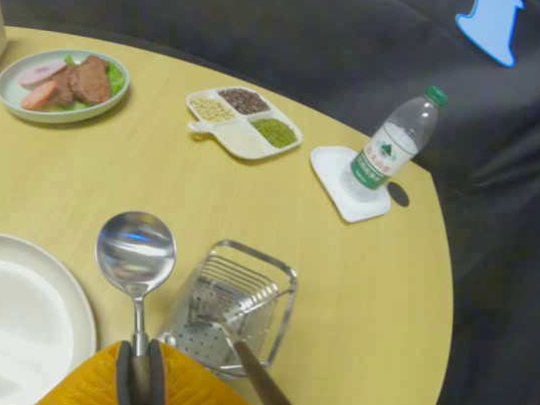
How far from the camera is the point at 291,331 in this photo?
321 mm

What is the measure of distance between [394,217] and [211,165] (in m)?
0.304

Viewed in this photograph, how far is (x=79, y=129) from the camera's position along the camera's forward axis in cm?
36.5

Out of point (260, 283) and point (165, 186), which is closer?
point (260, 283)

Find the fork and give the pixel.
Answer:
(252, 359)

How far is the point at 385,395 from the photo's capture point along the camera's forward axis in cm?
32.3

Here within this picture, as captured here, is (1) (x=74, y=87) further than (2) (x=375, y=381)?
Yes

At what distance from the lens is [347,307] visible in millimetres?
369

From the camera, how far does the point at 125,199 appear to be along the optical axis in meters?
0.331

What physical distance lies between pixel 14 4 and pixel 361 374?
3.509ft

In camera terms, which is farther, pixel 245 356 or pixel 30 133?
pixel 30 133

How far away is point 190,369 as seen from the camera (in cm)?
10.9

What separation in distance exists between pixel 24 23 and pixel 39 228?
0.704 metres

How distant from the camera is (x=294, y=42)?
57.2 centimetres

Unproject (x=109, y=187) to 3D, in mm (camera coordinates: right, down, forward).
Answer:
(-177, -21, 332)

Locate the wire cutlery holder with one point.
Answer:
(237,304)

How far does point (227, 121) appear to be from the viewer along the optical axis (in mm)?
460

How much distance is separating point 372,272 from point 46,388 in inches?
15.73

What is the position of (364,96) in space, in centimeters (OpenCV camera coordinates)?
(21.7, -24.6, 63.7)
